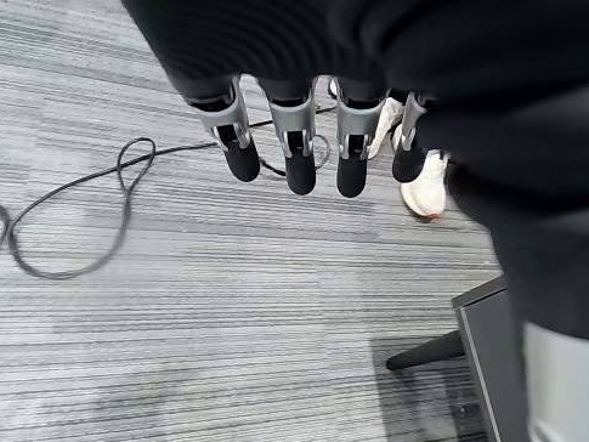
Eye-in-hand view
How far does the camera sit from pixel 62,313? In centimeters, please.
~53 cm

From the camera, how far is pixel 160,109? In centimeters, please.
~72 cm

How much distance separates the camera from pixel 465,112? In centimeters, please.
~6 cm

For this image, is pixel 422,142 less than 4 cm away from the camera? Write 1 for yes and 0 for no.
0

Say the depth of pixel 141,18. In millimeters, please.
~77 mm

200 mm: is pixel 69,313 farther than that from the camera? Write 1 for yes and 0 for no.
1

